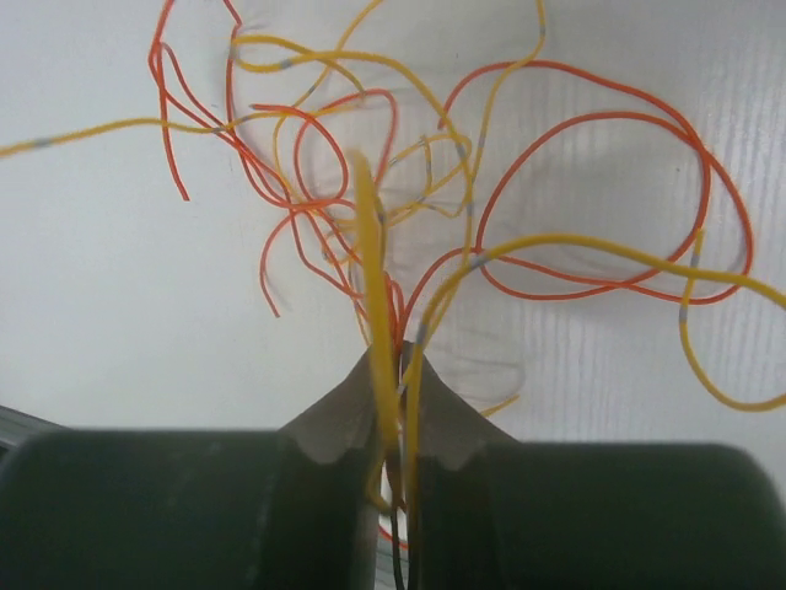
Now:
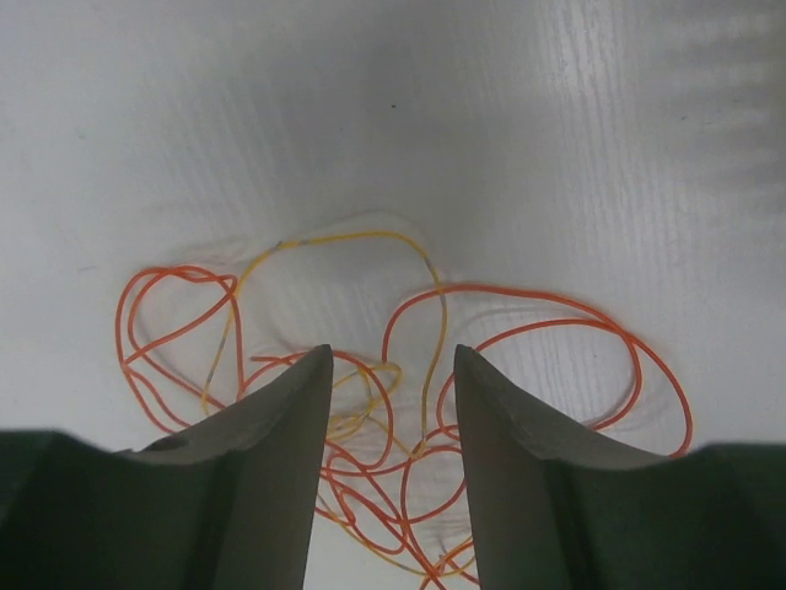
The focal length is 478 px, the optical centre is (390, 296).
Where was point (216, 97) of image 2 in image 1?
out of view
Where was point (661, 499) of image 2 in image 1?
on the gripper
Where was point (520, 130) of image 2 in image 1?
out of view
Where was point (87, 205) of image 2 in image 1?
out of view
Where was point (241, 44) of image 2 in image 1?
out of view
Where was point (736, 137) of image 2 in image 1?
out of view
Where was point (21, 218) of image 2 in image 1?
out of view
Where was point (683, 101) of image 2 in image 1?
out of view
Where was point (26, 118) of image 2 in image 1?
out of view
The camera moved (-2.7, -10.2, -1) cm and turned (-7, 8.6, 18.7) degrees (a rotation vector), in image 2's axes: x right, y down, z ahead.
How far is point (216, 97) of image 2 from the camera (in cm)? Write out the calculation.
In image 1: out of view, so can't triangulate
Depth ≈ 15.5 cm
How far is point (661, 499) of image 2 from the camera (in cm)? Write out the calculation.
In image 1: it moves with the camera, so can't triangulate
Depth ≈ 3.4 cm
